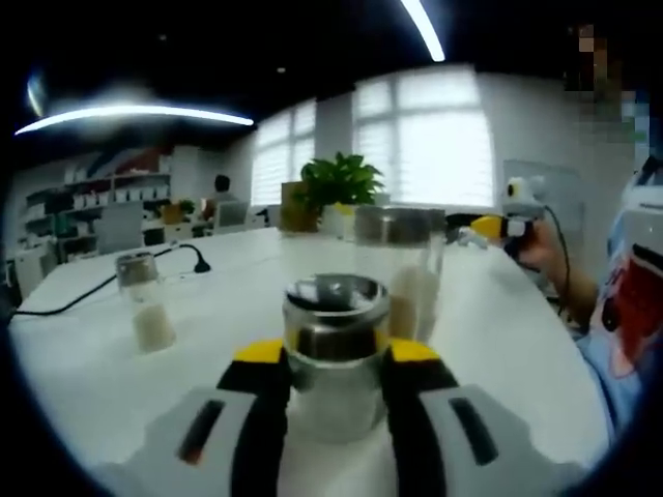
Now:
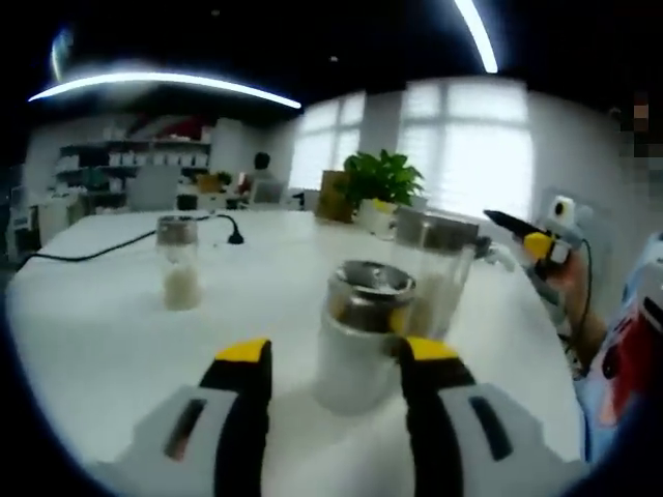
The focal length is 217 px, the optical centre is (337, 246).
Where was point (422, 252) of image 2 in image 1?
[388, 248]
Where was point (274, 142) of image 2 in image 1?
[231, 163]
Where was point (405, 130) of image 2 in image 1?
[359, 131]
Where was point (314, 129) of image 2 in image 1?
[269, 144]
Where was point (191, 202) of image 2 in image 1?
[158, 236]
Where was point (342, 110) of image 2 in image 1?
[294, 120]
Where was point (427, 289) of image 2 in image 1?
[401, 285]
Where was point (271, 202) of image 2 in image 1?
[236, 223]
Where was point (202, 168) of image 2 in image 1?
[164, 199]
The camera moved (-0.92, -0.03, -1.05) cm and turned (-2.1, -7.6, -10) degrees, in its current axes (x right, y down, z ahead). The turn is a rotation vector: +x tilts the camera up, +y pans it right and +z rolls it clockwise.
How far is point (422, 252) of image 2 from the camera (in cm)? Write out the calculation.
Same point in image 1: (388, 248)
Lens distortion: small
Without the rotation = (388, 248) rotated by (2.1, 7.6, 10) degrees = (419, 252)
Shift in x = 419 - 422 = -3 px, too small to triangulate
Depth by eye ~ 13.8 cm
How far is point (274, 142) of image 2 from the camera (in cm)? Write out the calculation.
Same point in image 1: (231, 163)
Lens distortion: too large to triangulate
Depth by eye ~ 470.2 cm
